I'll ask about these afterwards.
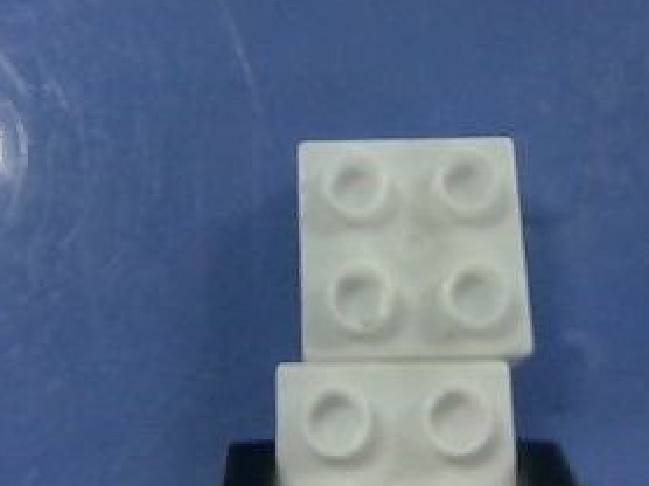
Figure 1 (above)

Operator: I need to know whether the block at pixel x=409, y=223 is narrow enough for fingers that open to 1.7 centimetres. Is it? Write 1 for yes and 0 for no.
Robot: 0
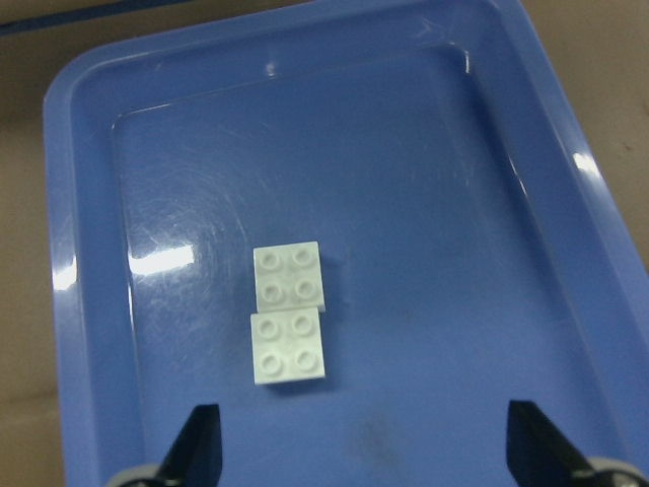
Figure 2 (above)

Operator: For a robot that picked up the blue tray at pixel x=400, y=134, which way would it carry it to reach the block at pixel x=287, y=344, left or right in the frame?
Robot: left
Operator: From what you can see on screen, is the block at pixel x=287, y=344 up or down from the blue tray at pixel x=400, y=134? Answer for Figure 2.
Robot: down
